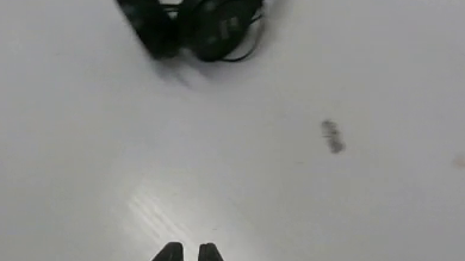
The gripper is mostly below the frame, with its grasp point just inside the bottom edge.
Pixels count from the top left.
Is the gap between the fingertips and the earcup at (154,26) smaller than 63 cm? yes
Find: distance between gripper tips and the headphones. around 27.9 cm
